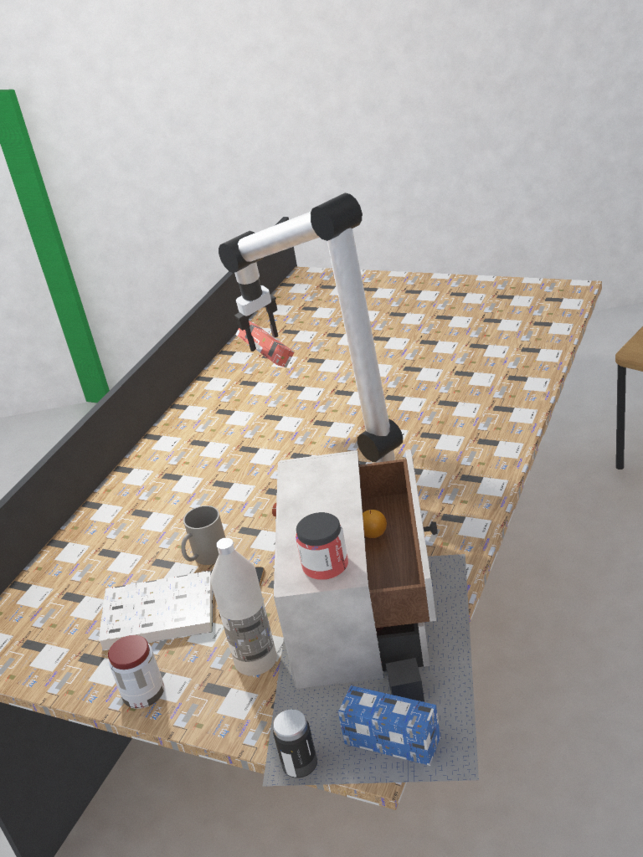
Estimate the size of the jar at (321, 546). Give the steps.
True size: about 12.1 cm
Edges: (314, 513), (328, 578)
Size in the image = sqrt((328 - 314)^2 + (578 - 513)^2) = 66 px
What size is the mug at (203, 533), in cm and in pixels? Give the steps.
True size: about 13.1 cm
Edges: (201, 563), (206, 506)
Size in the image = sqrt((206 - 201)^2 + (563 - 506)^2) = 57 px
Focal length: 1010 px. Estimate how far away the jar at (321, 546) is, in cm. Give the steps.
Distance = focal length * true size / size in the image = 1010 * 12.1 / 66 = 185.2 cm
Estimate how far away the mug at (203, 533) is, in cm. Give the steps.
Distance = focal length * true size / size in the image = 1010 * 13.1 / 57 = 232.1 cm
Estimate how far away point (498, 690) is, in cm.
286.2
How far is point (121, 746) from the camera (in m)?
2.872
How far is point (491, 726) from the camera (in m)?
2.767
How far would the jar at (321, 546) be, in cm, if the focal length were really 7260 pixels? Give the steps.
Distance = focal length * true size / size in the image = 7260 * 12.1 / 66 = 1331.0 cm
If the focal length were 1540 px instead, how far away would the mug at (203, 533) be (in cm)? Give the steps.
Distance = focal length * true size / size in the image = 1540 * 13.1 / 57 = 353.9 cm
